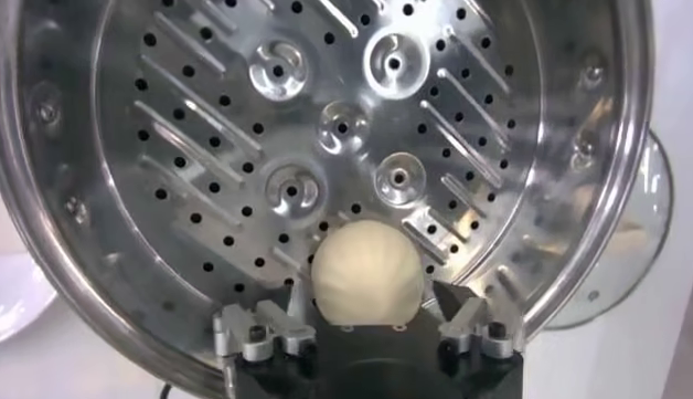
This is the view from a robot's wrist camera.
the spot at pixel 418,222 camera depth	10 inches
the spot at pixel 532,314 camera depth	8 inches
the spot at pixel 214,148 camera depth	9 inches
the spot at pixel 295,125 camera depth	9 inches
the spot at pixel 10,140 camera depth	6 inches
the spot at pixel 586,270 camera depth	8 inches
